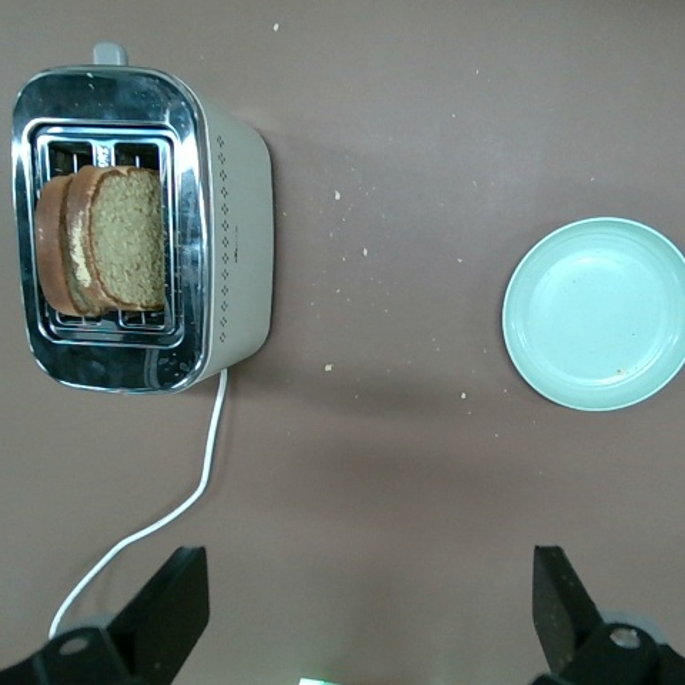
Estimate from the photo: is the slice within 66 cm of the gripper's fingertips in a straight line? Write 1 for yes and 0 for no. -> 1
Which direction on screen, down or up, brings the toaster to the slice? -> down
Which horizontal direction in the frame should the gripper slide to line up with the toaster? -> left
would the gripper's fingertips end up beyond the toaster after going 30 cm forward? Write 1 for yes and 0 for no. -> 1
